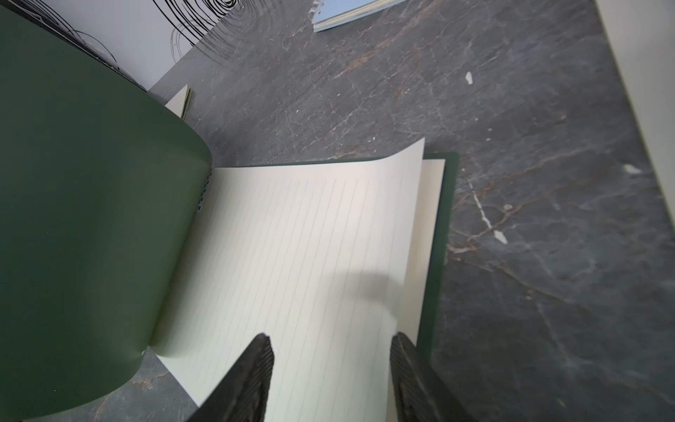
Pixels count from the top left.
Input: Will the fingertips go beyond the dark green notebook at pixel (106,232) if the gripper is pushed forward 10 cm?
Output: Yes
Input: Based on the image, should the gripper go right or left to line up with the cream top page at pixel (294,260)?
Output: Left
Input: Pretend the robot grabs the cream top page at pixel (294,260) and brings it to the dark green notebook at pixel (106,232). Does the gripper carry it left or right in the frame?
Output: Left
